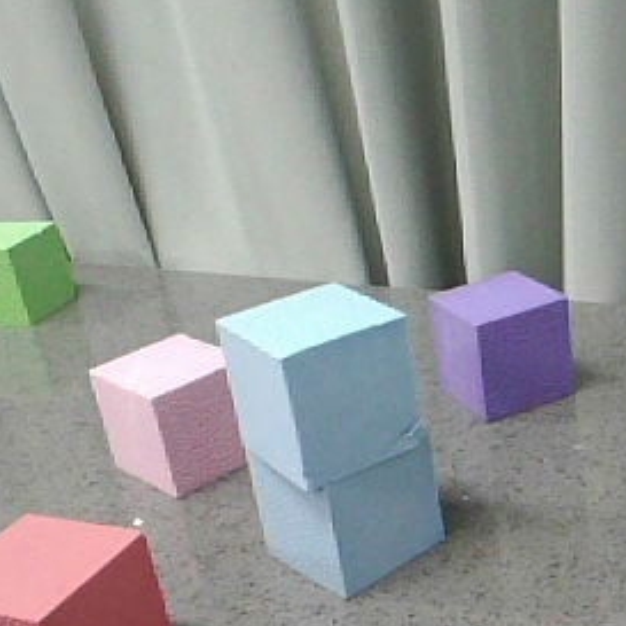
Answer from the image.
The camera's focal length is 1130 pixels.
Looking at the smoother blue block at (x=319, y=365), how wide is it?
about 0.079 m
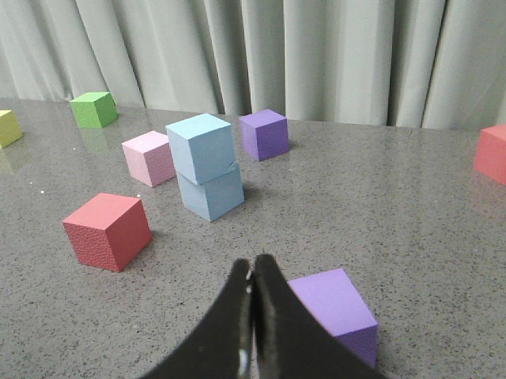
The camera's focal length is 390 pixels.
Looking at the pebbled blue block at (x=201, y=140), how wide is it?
about 0.077 m
